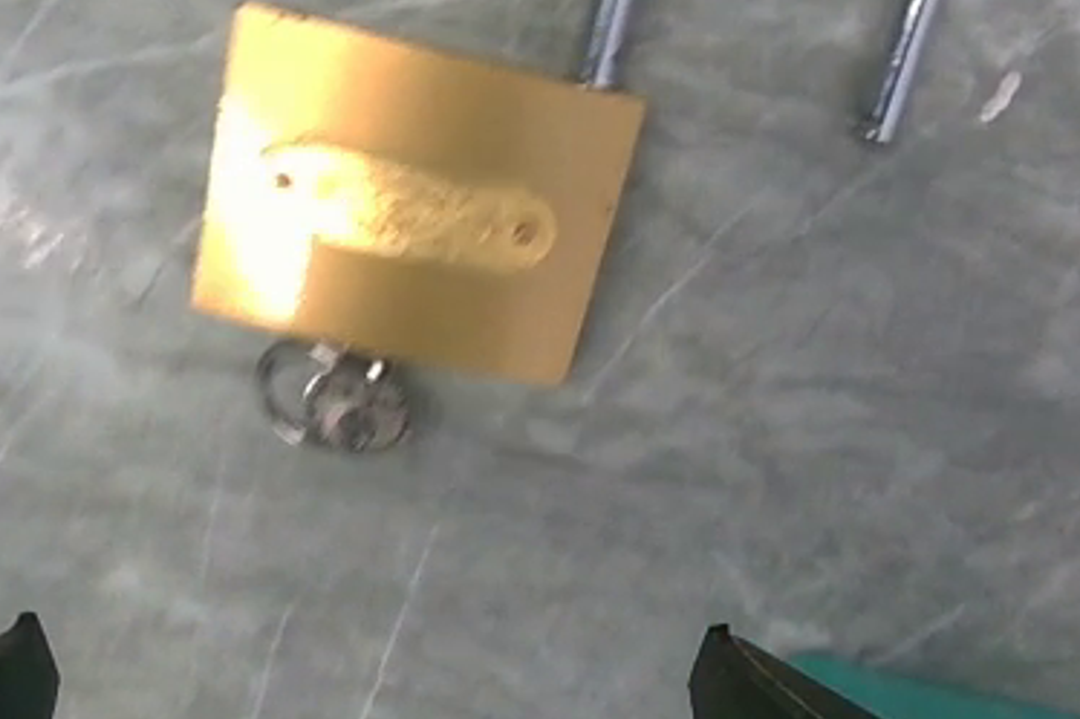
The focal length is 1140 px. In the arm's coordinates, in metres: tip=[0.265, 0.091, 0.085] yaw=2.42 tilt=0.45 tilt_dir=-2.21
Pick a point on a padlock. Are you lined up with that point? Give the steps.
Padlock: at (408, 197)
Going straight down, the gripper lands at: (401, 447)
Gap right in the image ≈ 0.003 m
Gap up in the image ≈ 0.049 m
Image right, in the arm's axes = (cos(yaw), sin(yaw)) = (cos(2.42), sin(2.42)) = (-0.751, 0.661)
Image up, in the arm's axes = (-sin(yaw), cos(yaw)) = (-0.661, -0.751)
Move = gap right · image right + gap up · image up = 0.003 · (-0.751, 0.661) + 0.049 · (-0.661, -0.751) = (-0.035, -0.035) m
Target = tip + move = (0.265, 0.091) + (-0.035, -0.035) = (0.230, 0.056) m
Distance to move = √((-0.035)² + (-0.035)²) = 0.049 m
Lined up (within 0.02 m)? 0.049 ≥ 0.02, so no
